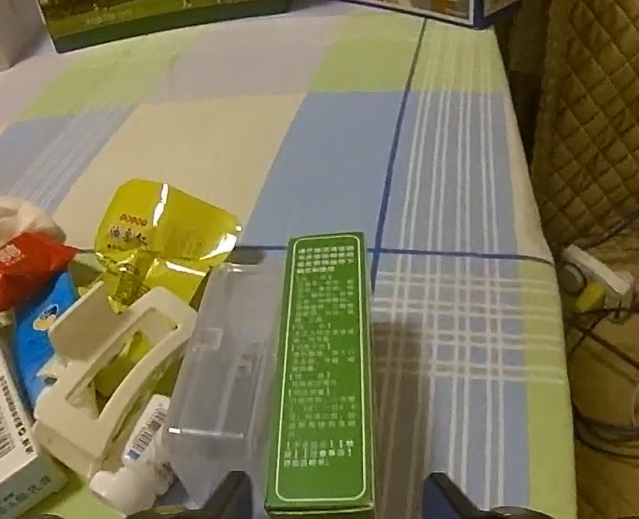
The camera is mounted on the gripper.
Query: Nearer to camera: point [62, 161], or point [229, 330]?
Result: Point [229, 330]
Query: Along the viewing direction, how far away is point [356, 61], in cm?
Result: 46.7 centimeters
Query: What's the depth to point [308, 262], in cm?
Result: 21.8 centimeters
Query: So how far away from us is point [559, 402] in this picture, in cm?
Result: 22.3 centimeters
